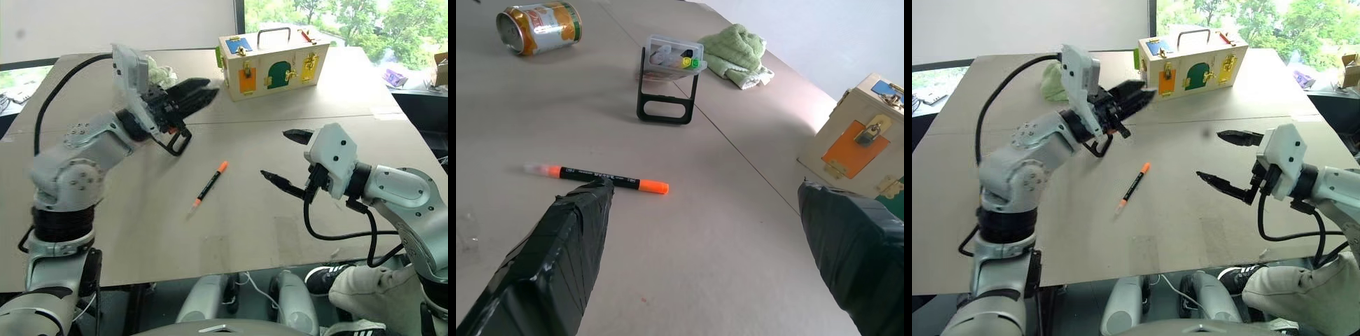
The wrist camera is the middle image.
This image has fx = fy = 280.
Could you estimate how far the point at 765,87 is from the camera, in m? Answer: 0.533 m
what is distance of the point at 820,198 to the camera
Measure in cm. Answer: 8.1 cm
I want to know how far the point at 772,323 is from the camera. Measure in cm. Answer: 21.5 cm
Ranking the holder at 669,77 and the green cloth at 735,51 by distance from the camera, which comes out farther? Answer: The green cloth
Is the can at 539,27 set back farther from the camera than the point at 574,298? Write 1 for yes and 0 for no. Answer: 1
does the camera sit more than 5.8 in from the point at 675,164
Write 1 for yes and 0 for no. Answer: 1
